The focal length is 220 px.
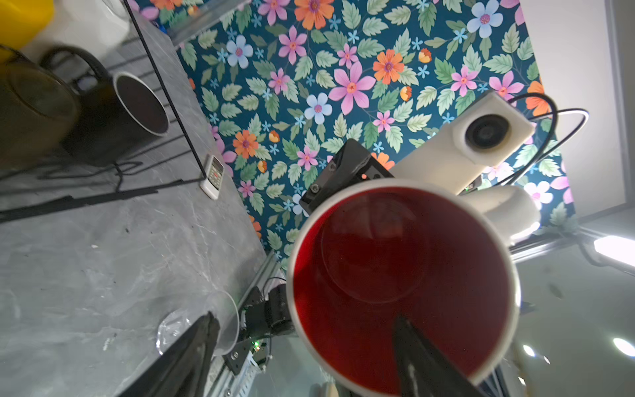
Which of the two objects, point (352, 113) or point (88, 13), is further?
point (352, 113)

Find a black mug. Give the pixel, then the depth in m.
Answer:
(113, 113), 0.254 m

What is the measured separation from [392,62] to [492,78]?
0.942ft

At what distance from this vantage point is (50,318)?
0.748 ft

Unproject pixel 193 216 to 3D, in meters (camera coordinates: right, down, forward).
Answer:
(-0.242, 0.031, 0.486)

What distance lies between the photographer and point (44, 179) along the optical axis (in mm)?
264

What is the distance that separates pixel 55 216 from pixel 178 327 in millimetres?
215

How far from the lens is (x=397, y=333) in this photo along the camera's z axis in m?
0.09

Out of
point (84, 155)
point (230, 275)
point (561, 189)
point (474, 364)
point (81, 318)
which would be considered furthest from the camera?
point (561, 189)

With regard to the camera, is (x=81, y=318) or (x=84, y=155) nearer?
(x=81, y=318)

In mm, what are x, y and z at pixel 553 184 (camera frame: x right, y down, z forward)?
(742, -47, 661)

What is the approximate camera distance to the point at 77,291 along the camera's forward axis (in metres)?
0.26

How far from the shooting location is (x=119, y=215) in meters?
0.34

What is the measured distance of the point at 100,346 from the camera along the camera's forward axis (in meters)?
0.26

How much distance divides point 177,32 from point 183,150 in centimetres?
41.7

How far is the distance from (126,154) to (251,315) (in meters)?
0.37

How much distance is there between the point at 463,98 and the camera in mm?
654

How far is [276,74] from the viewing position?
2.320 ft
